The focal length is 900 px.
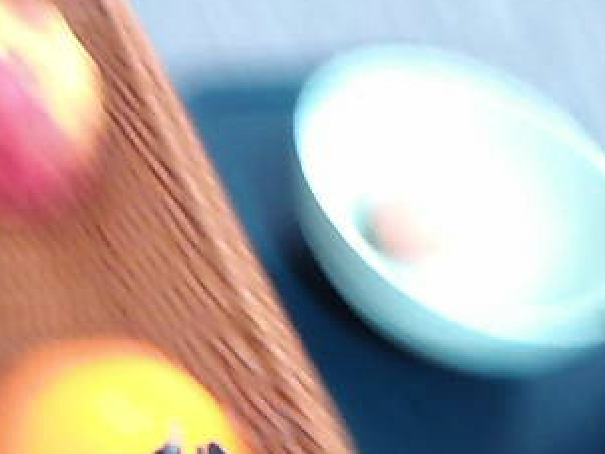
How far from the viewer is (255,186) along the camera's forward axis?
41.5 centimetres

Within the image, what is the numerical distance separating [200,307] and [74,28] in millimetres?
148

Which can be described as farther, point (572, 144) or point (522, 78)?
point (522, 78)

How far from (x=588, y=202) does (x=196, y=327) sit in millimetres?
186

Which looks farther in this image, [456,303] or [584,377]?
[584,377]

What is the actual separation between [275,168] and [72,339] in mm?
145

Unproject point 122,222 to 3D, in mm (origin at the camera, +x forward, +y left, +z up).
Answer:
(340, 69, 2)

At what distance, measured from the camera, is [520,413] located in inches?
14.64

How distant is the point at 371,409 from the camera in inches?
13.80

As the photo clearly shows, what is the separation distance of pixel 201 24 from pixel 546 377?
9.90 inches

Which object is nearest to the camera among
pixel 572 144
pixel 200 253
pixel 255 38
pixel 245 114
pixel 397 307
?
pixel 200 253

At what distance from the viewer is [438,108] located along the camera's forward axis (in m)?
0.415

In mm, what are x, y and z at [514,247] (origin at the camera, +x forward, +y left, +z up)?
(410, -92, -9)

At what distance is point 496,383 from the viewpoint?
0.379m

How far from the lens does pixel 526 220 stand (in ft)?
1.355

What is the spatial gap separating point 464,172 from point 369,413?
130 millimetres

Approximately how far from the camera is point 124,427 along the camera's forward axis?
0.235m

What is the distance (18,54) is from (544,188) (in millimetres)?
232

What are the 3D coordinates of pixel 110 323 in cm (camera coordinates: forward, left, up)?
(33.1, 7.1, -3.6)

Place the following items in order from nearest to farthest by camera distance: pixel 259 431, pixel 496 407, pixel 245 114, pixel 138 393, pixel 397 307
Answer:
pixel 138 393, pixel 259 431, pixel 397 307, pixel 496 407, pixel 245 114

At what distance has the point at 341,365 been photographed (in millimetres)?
361

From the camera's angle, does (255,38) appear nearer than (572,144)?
No

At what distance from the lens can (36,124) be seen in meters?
0.308
